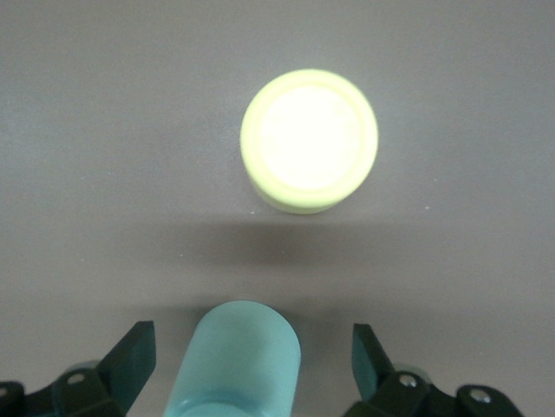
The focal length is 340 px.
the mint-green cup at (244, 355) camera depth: 0.169 m
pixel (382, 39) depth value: 0.210 m
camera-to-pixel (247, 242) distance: 0.223 m
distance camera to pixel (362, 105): 0.134 m
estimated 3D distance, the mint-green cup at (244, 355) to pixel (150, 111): 0.161 m
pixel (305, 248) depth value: 0.221 m
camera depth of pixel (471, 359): 0.222 m
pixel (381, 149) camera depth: 0.215 m
